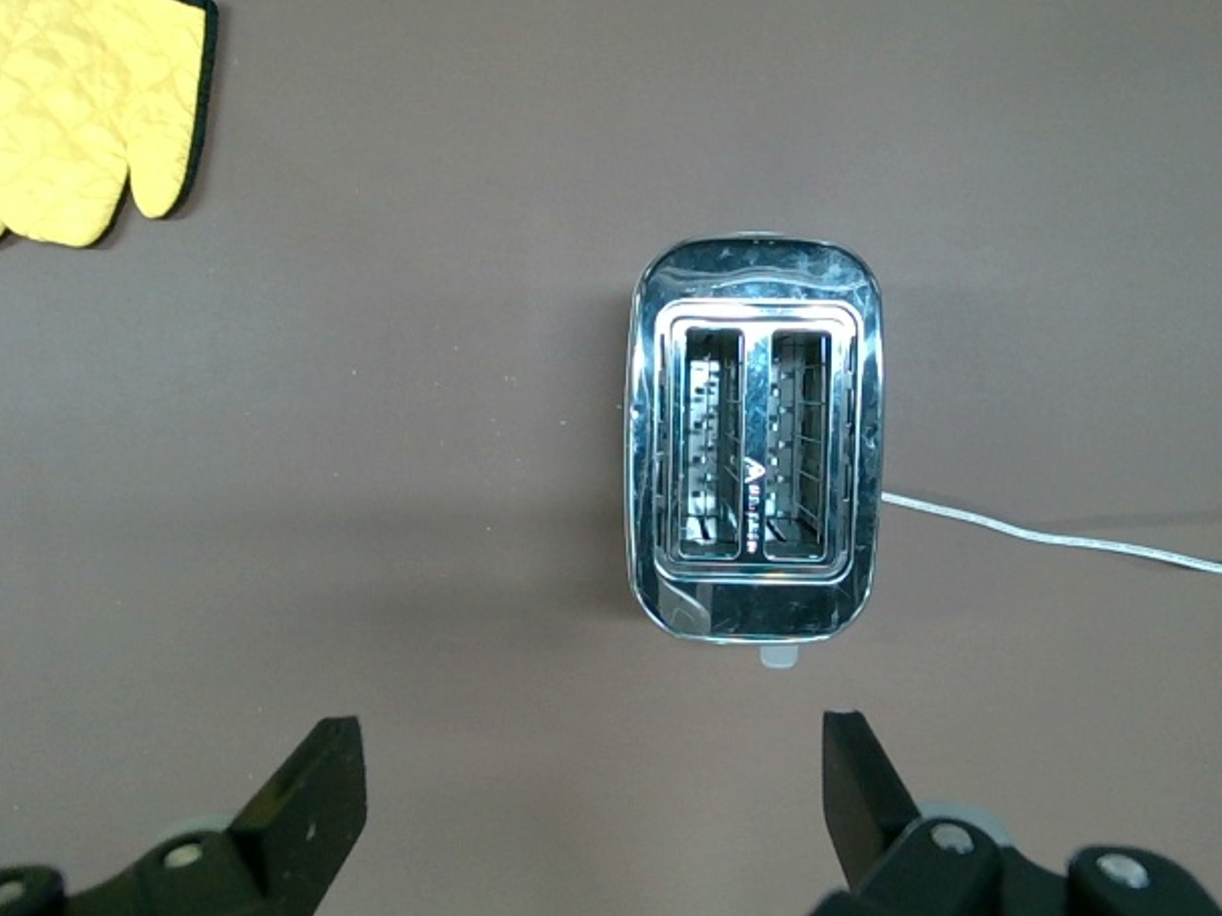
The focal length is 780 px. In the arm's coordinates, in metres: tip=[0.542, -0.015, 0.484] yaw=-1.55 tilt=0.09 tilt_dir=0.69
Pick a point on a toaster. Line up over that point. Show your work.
Toaster: pixel (755, 472)
Spot straight below the gripper: (650, 518)
Offset right in the picture ≈ 0.064 m
Offset up in the picture ≈ 0.028 m
Picture right, in the arm's axes = (cos(yaw), sin(yaw)) = (cos(-1.55), sin(-1.55)) = (0.021, -1.000)
Picture up, in the arm's axes = (-sin(yaw), cos(yaw)) = (1.000, 0.021)
Move = offset right × picture right + offset up × picture up = 0.064 × (0.021, -1.000) + 0.028 × (1.000, 0.021) = (0.029, -0.063) m
Target = tip + move = (0.542, -0.015) + (0.029, -0.063) = (0.571, -0.078) m
Distance to move = √(0.029² + (-0.063)²) = 0.069 m
Lined up before moving (within 0.02 m)? 0.069 ≥ 0.02, so no
